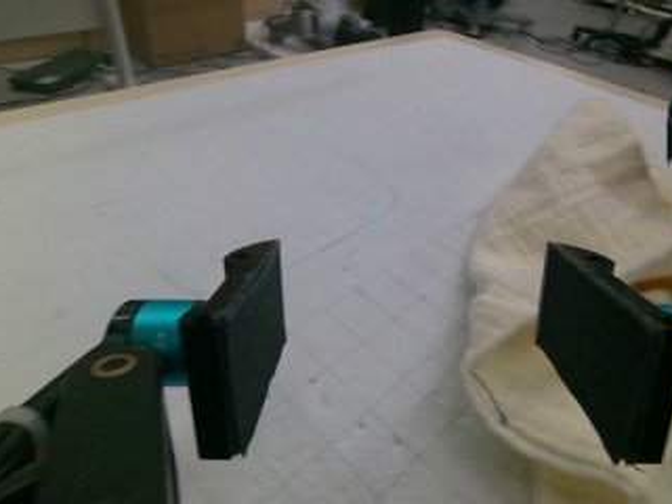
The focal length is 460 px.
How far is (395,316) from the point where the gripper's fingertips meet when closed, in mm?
96

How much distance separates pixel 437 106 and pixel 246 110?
164mm

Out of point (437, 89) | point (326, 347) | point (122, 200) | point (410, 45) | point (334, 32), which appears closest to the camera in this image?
point (326, 347)

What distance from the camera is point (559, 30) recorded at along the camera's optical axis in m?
3.222

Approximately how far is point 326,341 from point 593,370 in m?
0.125

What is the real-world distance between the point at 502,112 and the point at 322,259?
0.856 feet

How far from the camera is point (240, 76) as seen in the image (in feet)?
1.385

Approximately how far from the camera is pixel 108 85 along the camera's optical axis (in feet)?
6.228

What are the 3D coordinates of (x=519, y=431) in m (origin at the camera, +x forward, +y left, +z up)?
(0.142, -0.059, -0.058)

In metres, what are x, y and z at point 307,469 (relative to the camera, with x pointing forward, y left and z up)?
(0.152, 0.009, -0.072)

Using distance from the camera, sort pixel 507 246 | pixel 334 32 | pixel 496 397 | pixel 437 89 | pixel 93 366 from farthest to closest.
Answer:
pixel 334 32 → pixel 437 89 → pixel 507 246 → pixel 496 397 → pixel 93 366

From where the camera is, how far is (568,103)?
1.402 feet

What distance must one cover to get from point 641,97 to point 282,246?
0.477m

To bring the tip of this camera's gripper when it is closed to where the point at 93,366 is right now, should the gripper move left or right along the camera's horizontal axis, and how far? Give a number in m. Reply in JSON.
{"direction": "left", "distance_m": 0.052}

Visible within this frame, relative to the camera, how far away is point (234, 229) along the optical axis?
246 millimetres

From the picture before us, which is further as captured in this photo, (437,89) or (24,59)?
(24,59)

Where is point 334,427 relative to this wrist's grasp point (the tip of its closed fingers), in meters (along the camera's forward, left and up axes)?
(0.051, 0.018, -0.055)

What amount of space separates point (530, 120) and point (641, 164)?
17.6 cm

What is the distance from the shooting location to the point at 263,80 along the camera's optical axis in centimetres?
41.5

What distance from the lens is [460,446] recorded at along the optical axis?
0.159 metres

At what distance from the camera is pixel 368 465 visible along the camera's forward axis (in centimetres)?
15.3

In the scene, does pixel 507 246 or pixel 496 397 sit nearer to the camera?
pixel 496 397

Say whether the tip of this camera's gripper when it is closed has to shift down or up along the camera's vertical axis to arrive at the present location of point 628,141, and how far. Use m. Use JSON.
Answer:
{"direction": "up", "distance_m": 0.066}

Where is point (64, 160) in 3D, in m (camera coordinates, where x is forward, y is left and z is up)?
(0.291, 0.166, 0.056)

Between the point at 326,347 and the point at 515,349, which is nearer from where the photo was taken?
the point at 515,349

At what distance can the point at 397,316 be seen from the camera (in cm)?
20.5

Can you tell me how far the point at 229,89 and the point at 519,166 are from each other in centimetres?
24.7
